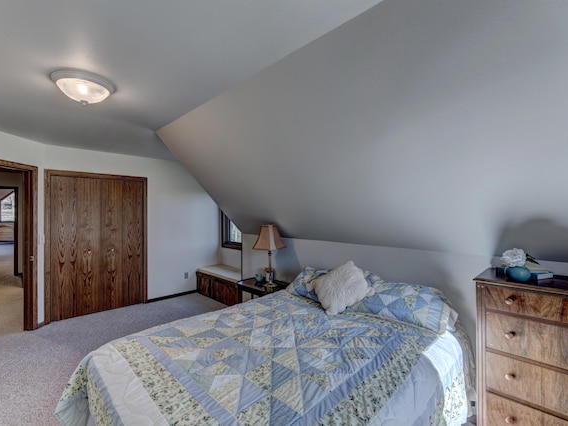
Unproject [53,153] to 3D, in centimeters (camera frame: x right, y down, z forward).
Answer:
(-296, -76, 356)

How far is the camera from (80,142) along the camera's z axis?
3432mm

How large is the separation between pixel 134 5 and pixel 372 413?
6.50ft

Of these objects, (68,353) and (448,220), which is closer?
(448,220)

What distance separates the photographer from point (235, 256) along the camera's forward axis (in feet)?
16.5

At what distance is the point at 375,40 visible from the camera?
1368 mm

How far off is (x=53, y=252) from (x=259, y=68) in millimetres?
3655

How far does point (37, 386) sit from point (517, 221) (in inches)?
150

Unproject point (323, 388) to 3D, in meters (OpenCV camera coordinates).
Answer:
(0.17, 0.78, 1.27)

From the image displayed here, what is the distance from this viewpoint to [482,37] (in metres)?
1.20

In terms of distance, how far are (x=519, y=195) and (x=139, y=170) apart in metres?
4.47

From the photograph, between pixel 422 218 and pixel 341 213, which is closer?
pixel 422 218

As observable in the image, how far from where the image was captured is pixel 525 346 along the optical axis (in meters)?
1.59

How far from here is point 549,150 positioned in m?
1.45

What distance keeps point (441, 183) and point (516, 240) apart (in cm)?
63

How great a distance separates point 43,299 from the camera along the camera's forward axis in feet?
11.4

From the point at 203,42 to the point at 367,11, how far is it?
81cm

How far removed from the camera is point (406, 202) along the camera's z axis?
7.12ft

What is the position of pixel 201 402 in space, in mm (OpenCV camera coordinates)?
(-339, 776, 1151)

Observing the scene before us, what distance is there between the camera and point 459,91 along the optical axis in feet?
4.64

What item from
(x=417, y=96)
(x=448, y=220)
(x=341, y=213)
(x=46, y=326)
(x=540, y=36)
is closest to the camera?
(x=540, y=36)

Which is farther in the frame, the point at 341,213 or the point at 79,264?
the point at 79,264

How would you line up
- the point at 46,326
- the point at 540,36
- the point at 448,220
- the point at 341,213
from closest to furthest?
the point at 540,36
the point at 448,220
the point at 341,213
the point at 46,326
